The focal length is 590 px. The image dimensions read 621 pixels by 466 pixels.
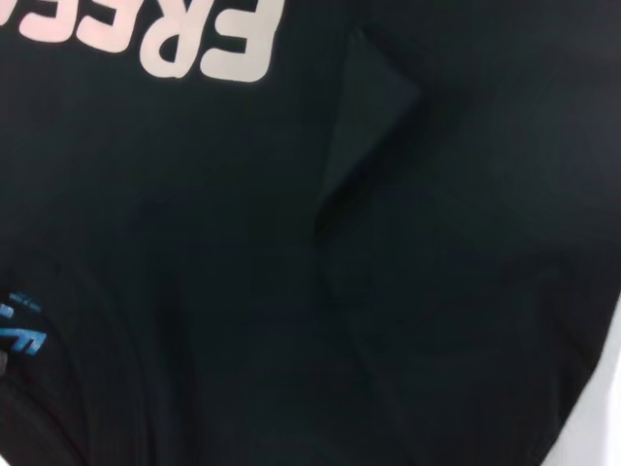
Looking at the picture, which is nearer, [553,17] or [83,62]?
[553,17]

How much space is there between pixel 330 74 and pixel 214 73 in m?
0.058

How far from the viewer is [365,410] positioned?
0.237 metres

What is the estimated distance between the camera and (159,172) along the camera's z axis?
278mm

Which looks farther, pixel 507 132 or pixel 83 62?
pixel 83 62

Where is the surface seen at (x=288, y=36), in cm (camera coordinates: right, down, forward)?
(-1.3, -9.1, 27.2)

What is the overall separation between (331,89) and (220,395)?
141 mm

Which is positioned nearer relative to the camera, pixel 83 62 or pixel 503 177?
pixel 503 177

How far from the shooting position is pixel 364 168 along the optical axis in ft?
0.817

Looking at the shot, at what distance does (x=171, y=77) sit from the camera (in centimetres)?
28.7

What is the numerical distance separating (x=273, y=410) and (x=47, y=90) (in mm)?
202

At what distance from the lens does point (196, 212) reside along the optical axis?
26.8 centimetres

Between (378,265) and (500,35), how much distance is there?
0.349 feet

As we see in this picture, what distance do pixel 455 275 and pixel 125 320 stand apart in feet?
0.483

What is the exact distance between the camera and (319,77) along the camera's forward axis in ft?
0.865

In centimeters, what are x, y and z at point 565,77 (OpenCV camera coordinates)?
(9.7, -6.1, 23.1)

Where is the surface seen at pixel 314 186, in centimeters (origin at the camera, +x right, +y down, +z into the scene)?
(-0.1, -2.1, 25.4)

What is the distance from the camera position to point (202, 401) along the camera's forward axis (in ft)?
0.827

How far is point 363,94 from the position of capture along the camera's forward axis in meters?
0.255

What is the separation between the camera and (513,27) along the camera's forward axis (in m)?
0.241

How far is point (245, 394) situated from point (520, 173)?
0.144 m
